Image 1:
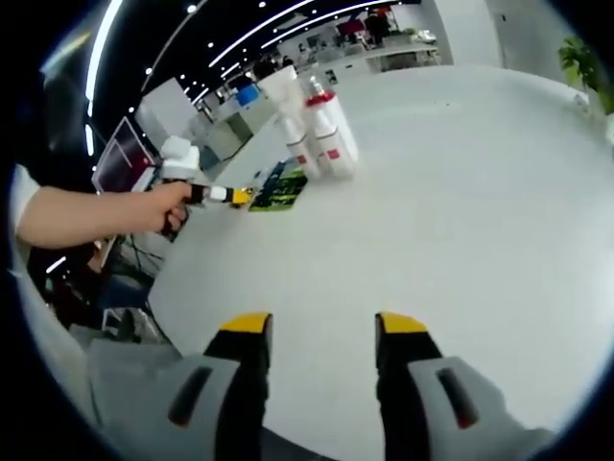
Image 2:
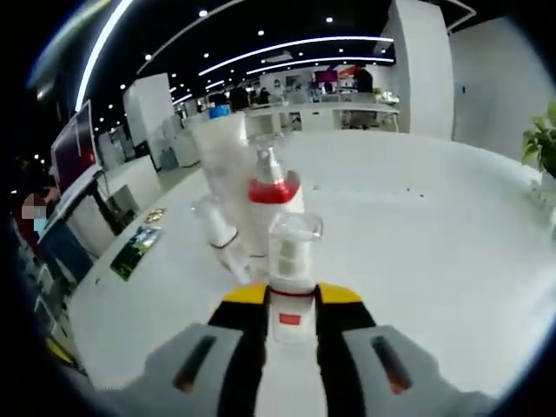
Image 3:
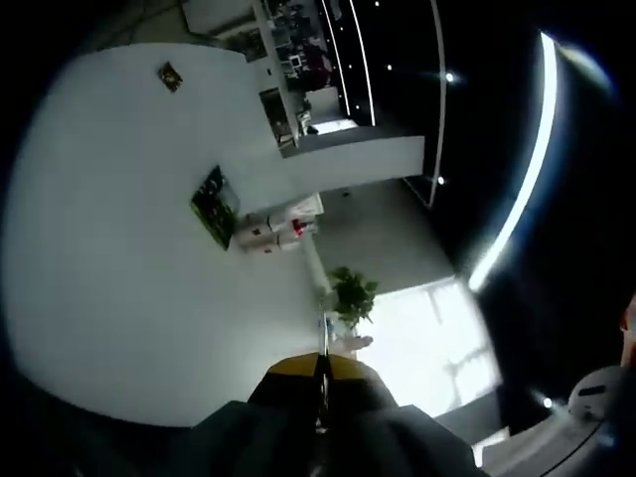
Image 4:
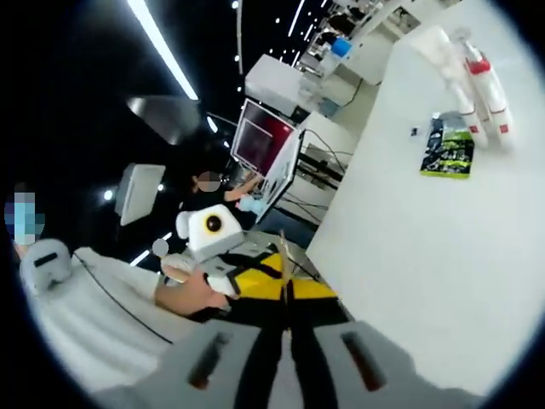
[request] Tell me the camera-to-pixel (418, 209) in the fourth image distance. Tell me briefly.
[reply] Estimated at 24.7 cm.
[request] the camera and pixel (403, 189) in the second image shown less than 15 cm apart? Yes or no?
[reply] No.
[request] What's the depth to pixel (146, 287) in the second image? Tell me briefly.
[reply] 20.4 cm, roughly.
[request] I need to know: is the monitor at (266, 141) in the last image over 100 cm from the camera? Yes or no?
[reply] No.
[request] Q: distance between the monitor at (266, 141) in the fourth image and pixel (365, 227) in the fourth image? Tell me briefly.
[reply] I get 53.6 cm.
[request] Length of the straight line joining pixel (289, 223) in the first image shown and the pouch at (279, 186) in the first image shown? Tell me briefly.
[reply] They're about 10.8 cm apart.
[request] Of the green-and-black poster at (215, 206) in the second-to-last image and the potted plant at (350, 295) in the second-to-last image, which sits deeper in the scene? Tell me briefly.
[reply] That's the potted plant.
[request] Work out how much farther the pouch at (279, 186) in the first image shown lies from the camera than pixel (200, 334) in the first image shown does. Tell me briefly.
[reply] 14.1 cm, approximately.
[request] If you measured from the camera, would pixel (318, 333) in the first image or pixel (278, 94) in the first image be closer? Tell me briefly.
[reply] The closer one is pixel (318, 333) in the first image.
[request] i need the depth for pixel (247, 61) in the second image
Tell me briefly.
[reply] Roughly 407.2 cm from the viewpoint.
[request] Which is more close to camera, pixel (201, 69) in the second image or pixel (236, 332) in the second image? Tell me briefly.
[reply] The closer one is pixel (236, 332) in the second image.
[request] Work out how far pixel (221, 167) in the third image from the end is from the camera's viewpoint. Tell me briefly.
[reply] 14.7 cm.
